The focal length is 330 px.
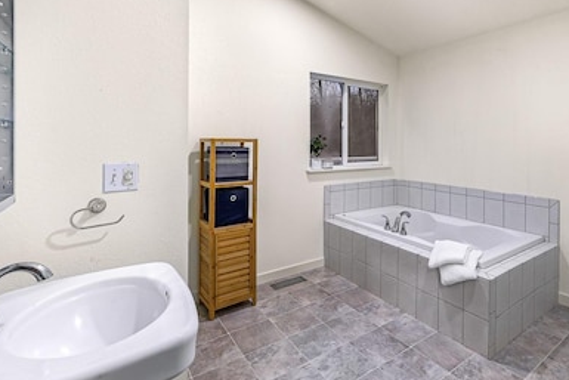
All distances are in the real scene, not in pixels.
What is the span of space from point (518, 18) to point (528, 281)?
6.76 feet

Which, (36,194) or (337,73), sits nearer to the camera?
(36,194)

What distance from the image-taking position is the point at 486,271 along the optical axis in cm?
195

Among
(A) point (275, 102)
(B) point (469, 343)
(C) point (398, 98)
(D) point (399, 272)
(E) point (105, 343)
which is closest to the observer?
(E) point (105, 343)

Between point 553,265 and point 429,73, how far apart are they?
2118 mm

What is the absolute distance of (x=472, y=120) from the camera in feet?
9.11

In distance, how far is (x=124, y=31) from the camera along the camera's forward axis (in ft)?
4.66

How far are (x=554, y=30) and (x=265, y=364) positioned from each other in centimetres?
307

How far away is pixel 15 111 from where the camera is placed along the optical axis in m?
1.31

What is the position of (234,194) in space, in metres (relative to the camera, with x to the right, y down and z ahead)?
(-0.32, 0.01, 2.66)

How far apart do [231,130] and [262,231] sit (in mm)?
910

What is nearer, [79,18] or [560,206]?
[79,18]

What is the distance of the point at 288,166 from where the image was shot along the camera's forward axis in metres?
3.16

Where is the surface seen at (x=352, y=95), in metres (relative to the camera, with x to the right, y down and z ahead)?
(0.79, -1.07, 3.54)

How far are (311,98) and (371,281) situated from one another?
5.89 feet

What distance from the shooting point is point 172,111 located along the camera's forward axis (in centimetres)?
152

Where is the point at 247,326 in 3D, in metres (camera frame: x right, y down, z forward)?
(-0.19, 0.89, 2.54)

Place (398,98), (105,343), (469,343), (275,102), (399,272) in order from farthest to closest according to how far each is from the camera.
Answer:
(398,98), (275,102), (399,272), (469,343), (105,343)

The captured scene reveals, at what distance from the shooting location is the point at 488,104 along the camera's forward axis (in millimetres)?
2619

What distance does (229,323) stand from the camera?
103 inches

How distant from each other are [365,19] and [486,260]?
2411 mm

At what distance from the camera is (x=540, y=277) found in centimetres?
215
